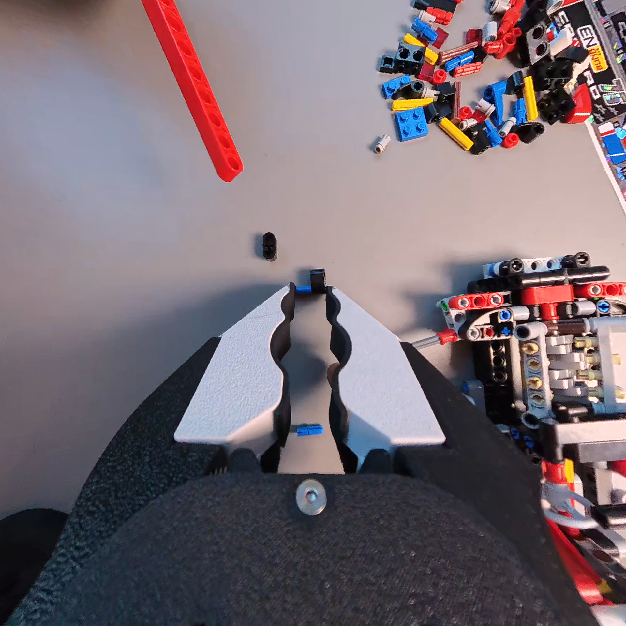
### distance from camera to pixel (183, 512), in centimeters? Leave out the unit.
5

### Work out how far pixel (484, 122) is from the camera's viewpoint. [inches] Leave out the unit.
6

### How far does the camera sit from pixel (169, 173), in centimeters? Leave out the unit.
16

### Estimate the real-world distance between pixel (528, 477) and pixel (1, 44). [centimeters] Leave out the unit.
38

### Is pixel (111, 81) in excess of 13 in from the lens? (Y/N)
N

